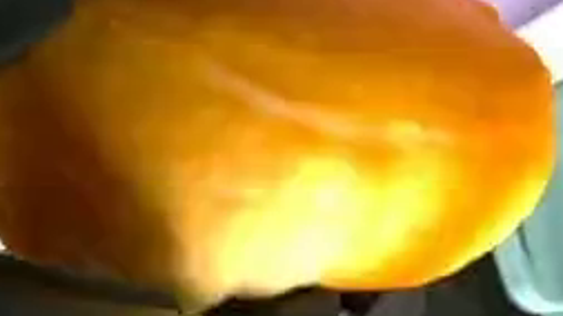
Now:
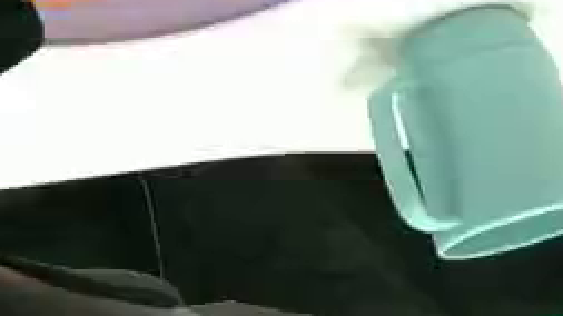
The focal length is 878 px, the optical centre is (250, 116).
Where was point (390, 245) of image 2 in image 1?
[478, 298]
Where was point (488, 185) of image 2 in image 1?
out of view
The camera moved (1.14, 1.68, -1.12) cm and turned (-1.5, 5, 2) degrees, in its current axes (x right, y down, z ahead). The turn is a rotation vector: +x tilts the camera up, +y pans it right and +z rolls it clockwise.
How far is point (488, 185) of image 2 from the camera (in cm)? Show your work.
Same point in image 1: out of view, so can't triangulate
Depth by eye ≈ 35.6 cm
